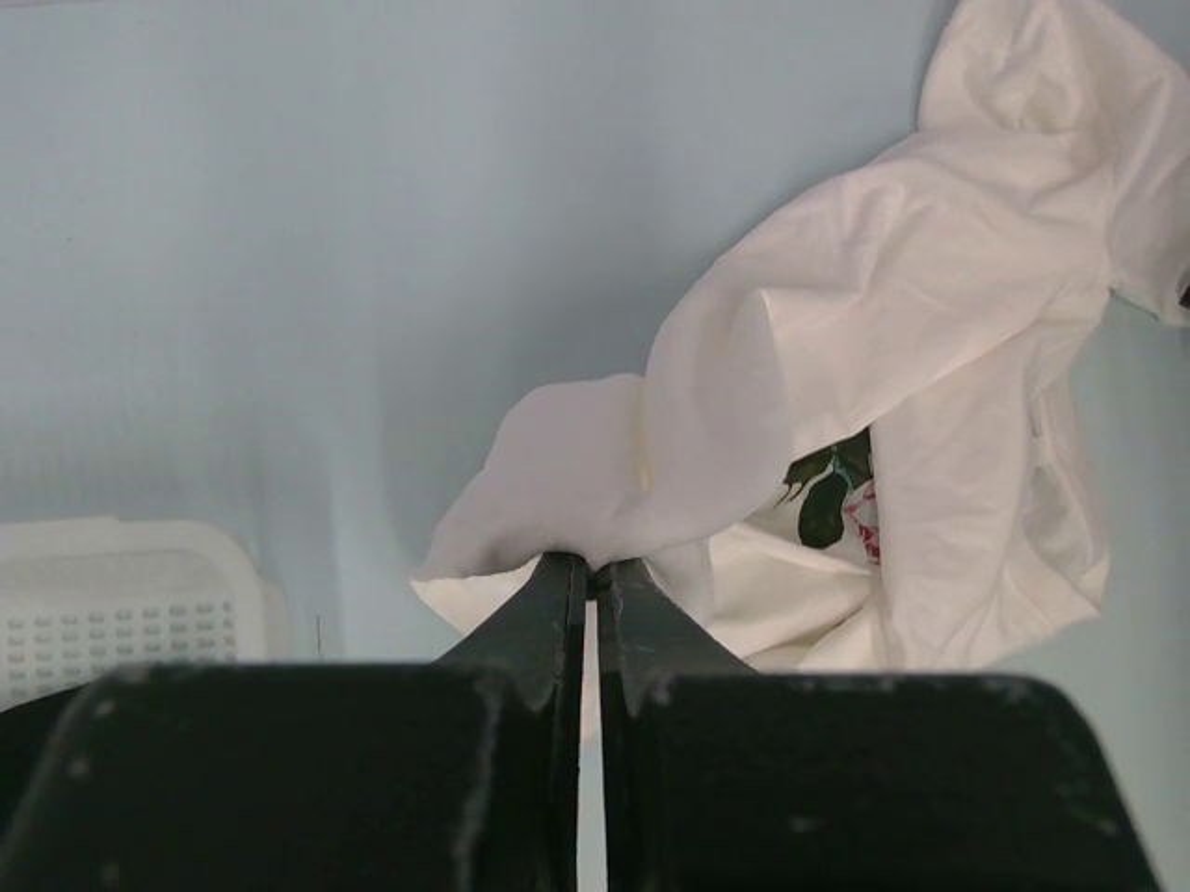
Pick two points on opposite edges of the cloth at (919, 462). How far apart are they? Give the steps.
True size ≈ 25.8 cm
Opposite edges: (729, 252), (1065, 623)
Size in the image = √((1065 − 729)² + (623 − 252)²) = 501 px
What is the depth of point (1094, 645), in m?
0.387
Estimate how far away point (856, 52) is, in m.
0.405
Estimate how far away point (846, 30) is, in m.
0.406
